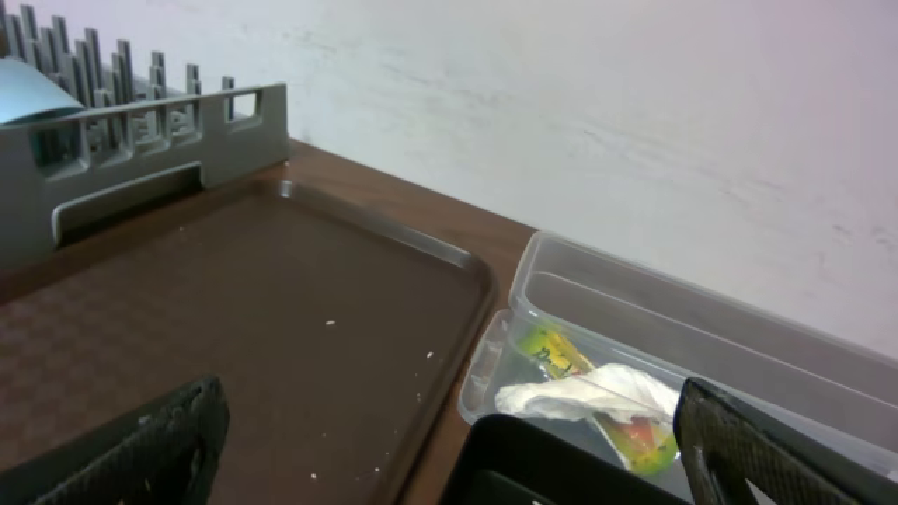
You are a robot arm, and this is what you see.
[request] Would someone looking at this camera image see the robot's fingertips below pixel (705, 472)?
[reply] no
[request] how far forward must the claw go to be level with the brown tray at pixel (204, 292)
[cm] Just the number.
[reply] 23.3
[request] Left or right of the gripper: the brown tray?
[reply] left
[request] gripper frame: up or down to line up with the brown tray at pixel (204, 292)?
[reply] down
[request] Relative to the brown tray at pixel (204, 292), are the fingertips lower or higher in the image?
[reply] lower
